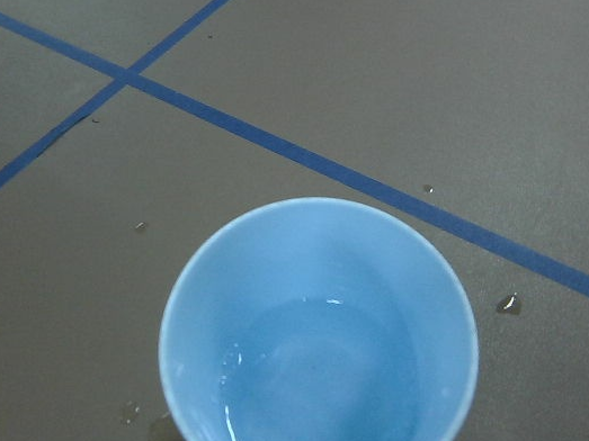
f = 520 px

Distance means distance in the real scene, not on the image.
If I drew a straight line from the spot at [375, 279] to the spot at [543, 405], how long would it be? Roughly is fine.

87 millimeters

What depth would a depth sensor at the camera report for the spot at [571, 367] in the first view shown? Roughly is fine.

204 millimeters

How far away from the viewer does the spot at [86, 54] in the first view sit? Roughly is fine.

327 millimeters

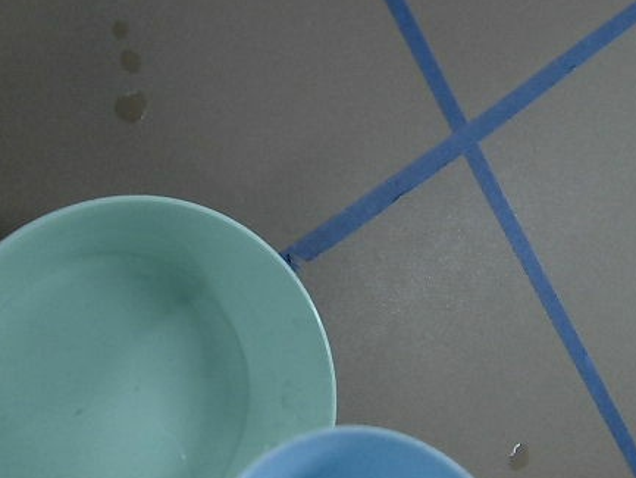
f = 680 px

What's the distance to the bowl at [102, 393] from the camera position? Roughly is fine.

221 millimeters

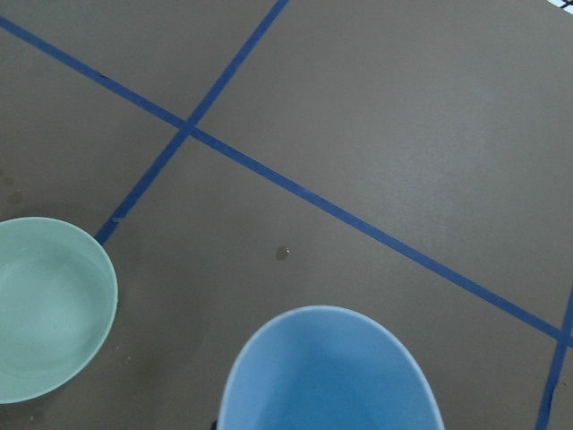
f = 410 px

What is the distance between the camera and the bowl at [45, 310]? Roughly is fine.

310 millimeters

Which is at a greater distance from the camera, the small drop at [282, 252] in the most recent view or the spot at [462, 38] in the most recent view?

the spot at [462, 38] in the most recent view

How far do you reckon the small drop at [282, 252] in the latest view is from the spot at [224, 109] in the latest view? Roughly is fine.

149 millimeters

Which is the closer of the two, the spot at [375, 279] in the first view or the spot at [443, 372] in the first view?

the spot at [443, 372] in the first view

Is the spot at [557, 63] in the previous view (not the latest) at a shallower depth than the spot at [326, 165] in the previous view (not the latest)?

no

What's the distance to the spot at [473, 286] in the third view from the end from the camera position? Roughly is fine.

224 millimeters

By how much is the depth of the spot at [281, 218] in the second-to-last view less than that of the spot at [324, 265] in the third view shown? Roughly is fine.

93 millimeters

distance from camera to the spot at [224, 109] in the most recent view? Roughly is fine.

394 millimeters

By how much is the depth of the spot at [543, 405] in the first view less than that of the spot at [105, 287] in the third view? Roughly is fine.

114 millimeters

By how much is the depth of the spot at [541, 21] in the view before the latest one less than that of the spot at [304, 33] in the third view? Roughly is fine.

96 millimeters

